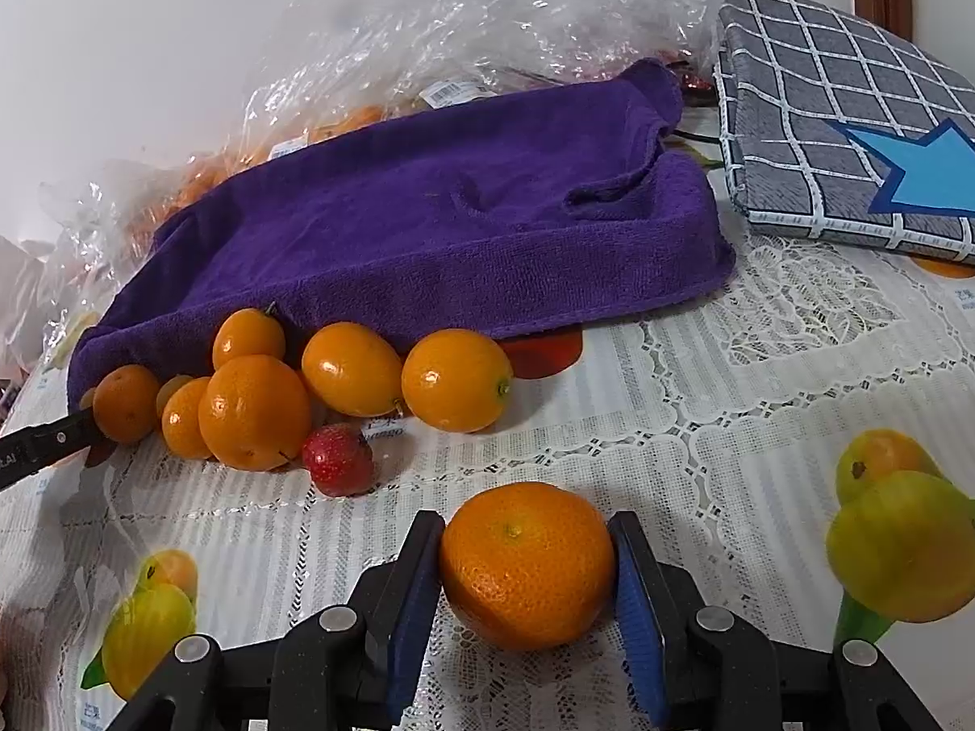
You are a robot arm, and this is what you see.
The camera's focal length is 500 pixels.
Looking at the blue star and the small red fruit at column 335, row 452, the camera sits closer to the small red fruit.
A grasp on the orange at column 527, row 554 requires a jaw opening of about 1.5in.
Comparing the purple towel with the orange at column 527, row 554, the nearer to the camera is the orange.
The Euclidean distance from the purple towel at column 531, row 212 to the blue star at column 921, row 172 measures 8.5in.
